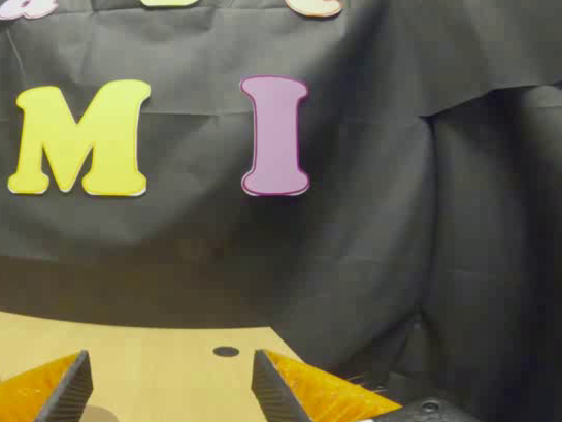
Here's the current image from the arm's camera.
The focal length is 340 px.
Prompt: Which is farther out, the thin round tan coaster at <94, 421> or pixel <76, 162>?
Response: Pixel <76, 162>.

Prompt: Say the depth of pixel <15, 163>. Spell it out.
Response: Six hundred fifty-three millimetres.

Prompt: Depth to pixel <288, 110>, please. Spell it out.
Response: Seven hundred ninety-four millimetres.

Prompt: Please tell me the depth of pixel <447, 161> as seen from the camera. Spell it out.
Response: Eight hundred five millimetres.

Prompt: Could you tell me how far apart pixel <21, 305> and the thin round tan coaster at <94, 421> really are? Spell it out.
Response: Five hundred nine millimetres.

